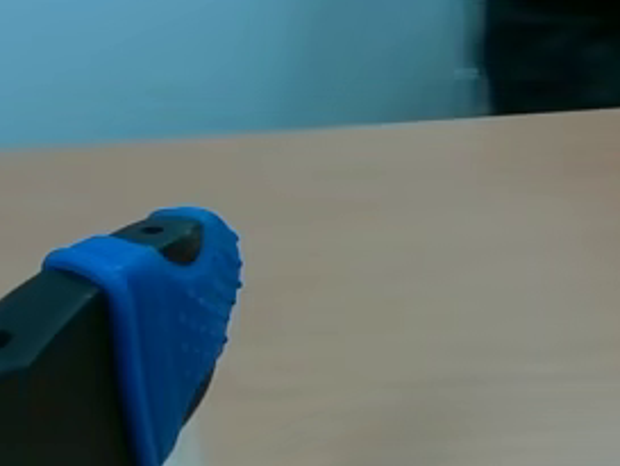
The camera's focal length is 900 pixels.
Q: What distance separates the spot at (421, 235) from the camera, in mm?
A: 508mm
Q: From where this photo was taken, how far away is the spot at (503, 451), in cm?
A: 37.7cm
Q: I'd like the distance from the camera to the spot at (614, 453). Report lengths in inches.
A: 14.7in
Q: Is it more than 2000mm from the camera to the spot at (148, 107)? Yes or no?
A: No
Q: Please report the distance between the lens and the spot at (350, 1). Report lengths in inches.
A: 34.8in
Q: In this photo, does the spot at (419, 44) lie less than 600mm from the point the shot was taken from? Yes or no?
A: No
